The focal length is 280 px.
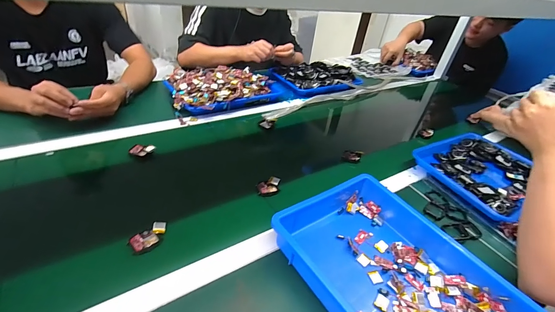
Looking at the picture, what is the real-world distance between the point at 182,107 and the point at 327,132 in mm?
1778

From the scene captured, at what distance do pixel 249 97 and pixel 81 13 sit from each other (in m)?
0.583

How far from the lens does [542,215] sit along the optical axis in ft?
1.423

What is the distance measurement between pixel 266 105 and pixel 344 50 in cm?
148.4

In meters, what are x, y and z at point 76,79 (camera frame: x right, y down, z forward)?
(-0.694, -0.264, 0.950)

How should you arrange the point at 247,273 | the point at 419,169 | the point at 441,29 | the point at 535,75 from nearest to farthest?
the point at 247,273 → the point at 419,169 → the point at 535,75 → the point at 441,29

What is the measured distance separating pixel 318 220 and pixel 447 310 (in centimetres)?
23.6

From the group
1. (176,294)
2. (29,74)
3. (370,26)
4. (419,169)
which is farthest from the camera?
(370,26)

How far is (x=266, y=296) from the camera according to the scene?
16.19 inches

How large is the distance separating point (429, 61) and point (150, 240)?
1.457 m

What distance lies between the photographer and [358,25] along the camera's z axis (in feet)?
6.519

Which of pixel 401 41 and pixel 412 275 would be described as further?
pixel 401 41

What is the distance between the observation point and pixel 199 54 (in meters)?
0.966

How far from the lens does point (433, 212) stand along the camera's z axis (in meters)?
0.584

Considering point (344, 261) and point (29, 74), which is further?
point (29, 74)

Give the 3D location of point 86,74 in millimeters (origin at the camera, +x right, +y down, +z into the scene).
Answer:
(-669, -285, 967)

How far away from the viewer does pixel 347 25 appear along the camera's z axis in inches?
80.80

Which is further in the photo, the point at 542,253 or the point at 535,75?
the point at 535,75

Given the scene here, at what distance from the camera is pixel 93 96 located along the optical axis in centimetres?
68.0

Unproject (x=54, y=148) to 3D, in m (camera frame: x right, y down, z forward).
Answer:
(-0.496, -0.017, 0.613)

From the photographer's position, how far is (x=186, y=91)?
2.660ft

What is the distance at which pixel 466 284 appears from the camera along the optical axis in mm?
436

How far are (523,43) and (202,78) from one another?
55.69 inches
